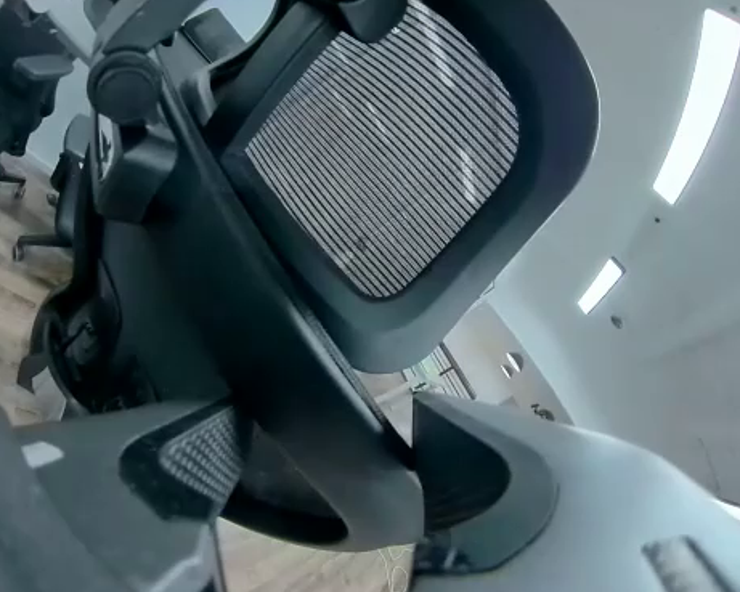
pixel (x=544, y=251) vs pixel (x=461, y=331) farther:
pixel (x=461, y=331)
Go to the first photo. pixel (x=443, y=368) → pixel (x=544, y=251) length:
2.6 m
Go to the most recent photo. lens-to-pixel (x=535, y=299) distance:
3.6 m
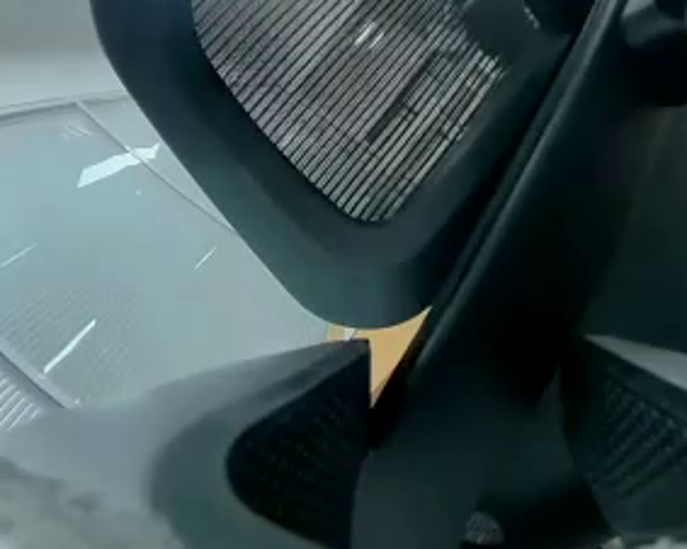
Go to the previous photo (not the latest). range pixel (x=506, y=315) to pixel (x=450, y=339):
1.1 m
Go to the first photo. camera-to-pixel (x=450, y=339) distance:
4.4 m
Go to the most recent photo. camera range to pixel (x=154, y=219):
1.6 m
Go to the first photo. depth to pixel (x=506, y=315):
4.0 m
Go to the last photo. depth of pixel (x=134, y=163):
1.8 m
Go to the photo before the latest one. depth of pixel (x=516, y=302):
3.9 m
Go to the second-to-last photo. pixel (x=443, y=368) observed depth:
4.4 m
